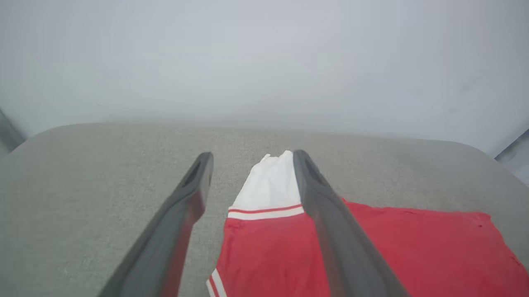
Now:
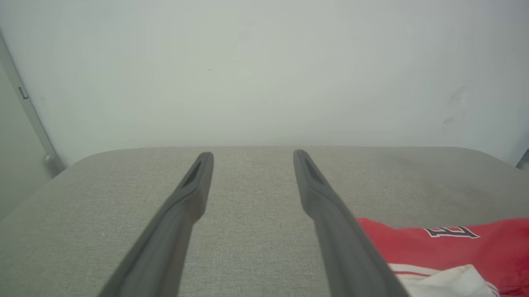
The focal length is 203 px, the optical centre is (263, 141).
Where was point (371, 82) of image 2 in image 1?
[389, 62]
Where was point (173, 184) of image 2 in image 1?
[153, 191]
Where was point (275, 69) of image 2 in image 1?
[282, 33]
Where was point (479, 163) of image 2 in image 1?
[483, 170]
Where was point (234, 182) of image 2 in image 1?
[231, 190]
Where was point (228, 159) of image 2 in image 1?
[221, 151]
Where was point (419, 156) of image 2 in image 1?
[428, 159]
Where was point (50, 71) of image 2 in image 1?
out of view
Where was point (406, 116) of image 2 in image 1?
[414, 104]
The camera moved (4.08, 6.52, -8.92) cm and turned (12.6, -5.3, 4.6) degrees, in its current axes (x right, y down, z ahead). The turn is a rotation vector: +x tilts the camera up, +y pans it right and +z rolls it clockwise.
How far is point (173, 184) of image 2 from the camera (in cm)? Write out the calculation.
Same point in image 1: (153, 191)
Lens distortion: small
With the camera's turn undone = (153, 191) rotated by (-12.6, 5.3, -4.6) degrees = (174, 247)
Shift in y = 247 - 184 = 63 px
Pixels from centre = 247 - 141 = 106 px
Depth = (focal length × move down - pixels from centre × move ahead) / shift = (203 × 6.52 - 106 × (-8.92)) / 63 = (1323.56 - (-945.52)) / 63 = 2269.08 / 63 = 36.0 cm
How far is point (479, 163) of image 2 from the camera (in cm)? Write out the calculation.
Same point in image 1: (483, 170)
Lens distortion: too large to triangulate
Depth by eye ≈ 47.8 cm
